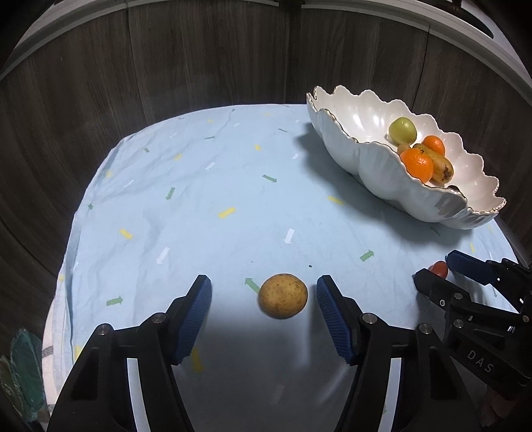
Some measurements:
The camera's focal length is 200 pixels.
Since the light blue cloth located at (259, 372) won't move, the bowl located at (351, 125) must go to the left in the image to meet it.
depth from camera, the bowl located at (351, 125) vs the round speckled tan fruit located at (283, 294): farther
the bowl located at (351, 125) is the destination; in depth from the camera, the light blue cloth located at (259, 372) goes farther
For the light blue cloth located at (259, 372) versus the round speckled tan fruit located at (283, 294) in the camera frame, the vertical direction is down.
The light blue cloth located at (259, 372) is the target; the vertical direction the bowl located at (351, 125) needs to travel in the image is down.
